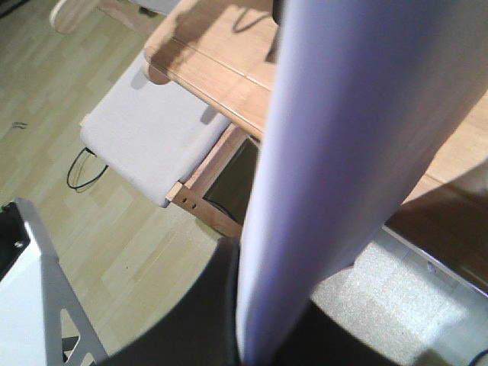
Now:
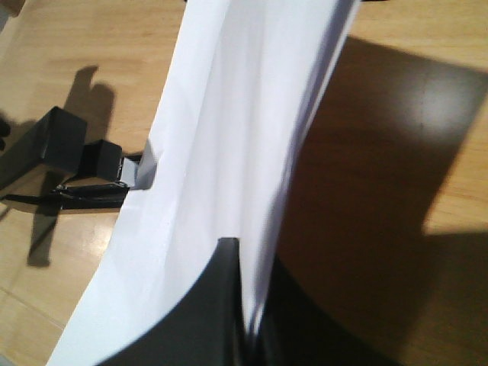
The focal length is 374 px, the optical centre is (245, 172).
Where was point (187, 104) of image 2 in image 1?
out of view
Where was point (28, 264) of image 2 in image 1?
[265, 61]
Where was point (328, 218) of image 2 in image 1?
out of view
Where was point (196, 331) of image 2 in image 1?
on the gripper
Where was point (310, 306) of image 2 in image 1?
on the gripper
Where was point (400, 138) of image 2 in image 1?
out of view
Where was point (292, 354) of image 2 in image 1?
on the gripper
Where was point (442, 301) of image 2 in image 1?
out of view
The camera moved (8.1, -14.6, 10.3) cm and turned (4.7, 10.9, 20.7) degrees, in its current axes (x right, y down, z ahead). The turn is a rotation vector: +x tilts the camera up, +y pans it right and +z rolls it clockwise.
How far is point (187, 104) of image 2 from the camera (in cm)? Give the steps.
Same point in image 1: out of view, so can't triangulate
Depth ~ 25.3 cm
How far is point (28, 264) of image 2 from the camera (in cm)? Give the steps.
Same point in image 1: (265, 61)
Lens distortion: small
Without the rotation = (265, 61) rotated by (-4.7, -10.9, -20.7) degrees = (160, 104)
Shift in y = 104 - 264 = -160 px
Pixels from centre = 104 - 172 = -68 px
Depth = (focal length * move down - pixels from centre * move ahead) / shift = (374 * (-14.6) - (-68) * 10.3) / (-160) = (-5460.4 - (-700.4)) / (-160) = -4760 / (-160) = 29.8 cm
